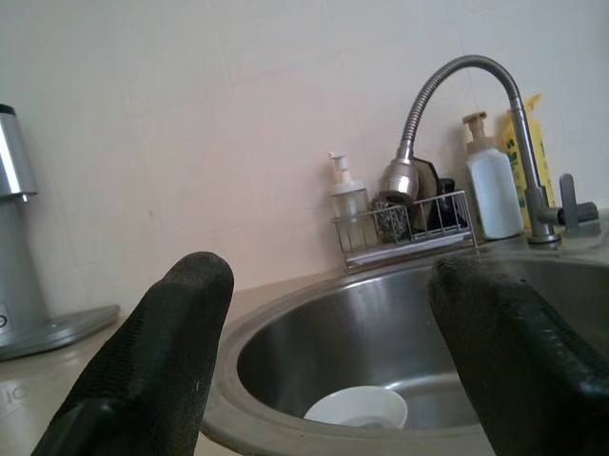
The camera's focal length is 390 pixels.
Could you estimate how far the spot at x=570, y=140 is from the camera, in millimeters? 586 mm
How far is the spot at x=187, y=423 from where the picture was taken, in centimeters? 7.1 cm
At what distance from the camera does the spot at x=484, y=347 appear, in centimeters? 7.6 cm
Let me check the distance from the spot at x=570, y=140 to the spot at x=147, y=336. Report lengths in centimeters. 69.3 cm
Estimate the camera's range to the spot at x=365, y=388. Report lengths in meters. 0.492 m
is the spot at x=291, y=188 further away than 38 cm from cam yes
